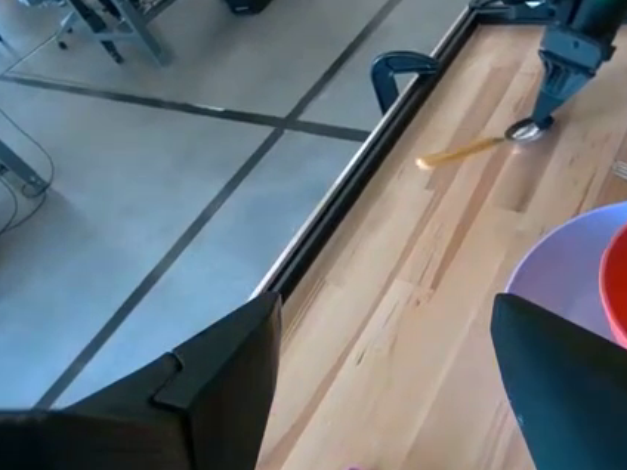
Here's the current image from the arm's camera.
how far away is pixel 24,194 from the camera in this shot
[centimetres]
283.9 cm
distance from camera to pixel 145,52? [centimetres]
355.6 cm
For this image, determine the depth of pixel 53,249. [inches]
95.0 in
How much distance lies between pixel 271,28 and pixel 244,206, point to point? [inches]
63.0 in
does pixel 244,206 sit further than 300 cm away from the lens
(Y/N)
N
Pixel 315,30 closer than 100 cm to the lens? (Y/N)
N
